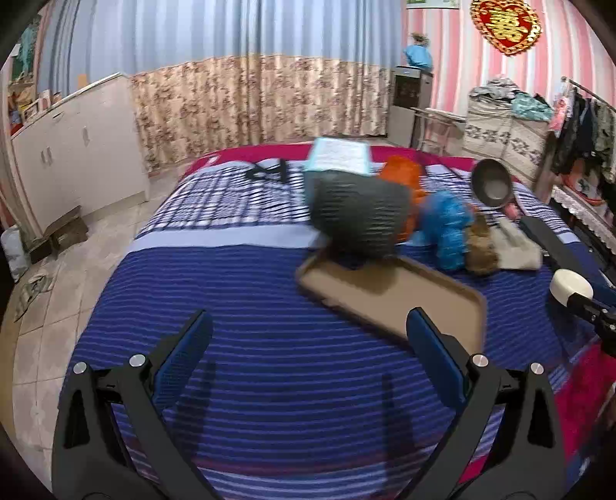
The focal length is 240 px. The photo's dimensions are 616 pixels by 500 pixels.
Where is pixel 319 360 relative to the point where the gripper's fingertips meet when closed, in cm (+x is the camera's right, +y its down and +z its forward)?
(0.7, 3.4, 0.0)

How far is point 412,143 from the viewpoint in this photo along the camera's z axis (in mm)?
2406

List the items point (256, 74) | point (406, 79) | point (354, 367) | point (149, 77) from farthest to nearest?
point (406, 79)
point (256, 74)
point (149, 77)
point (354, 367)

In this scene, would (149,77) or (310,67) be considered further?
(310,67)

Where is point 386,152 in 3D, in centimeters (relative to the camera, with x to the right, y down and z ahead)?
(13.8, -16.3, 38.2)

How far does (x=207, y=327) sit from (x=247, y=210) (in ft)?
0.54

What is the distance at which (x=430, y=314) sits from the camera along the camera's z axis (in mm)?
157

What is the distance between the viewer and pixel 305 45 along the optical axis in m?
1.73

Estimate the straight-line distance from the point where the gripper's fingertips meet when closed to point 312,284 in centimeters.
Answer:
4.8

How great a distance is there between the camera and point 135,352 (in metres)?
0.12

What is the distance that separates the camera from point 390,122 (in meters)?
2.53

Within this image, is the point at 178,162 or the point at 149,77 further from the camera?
the point at 178,162

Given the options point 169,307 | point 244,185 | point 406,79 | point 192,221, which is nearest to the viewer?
point 169,307

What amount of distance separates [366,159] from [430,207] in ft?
0.33

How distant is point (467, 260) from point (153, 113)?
7.428ft

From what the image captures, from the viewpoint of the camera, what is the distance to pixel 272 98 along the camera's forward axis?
196.0cm

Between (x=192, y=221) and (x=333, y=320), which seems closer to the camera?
(x=333, y=320)

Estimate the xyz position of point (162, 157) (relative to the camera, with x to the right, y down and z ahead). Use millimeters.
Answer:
(-1310, -792, 1756)

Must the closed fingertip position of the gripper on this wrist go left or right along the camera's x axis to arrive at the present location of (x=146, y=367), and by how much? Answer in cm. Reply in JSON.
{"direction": "left", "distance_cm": 5.3}

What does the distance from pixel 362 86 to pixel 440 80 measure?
0.95 meters

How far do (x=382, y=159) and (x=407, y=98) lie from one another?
2.62 m

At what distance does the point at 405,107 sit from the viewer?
227.4cm

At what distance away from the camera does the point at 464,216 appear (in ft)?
0.62

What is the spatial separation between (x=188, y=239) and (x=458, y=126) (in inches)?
105.03

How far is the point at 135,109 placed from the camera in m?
1.34

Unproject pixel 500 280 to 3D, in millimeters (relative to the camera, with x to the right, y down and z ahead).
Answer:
(197, 36, 182)

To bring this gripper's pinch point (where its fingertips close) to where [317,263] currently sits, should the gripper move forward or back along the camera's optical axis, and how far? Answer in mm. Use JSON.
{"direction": "forward", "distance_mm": 63}
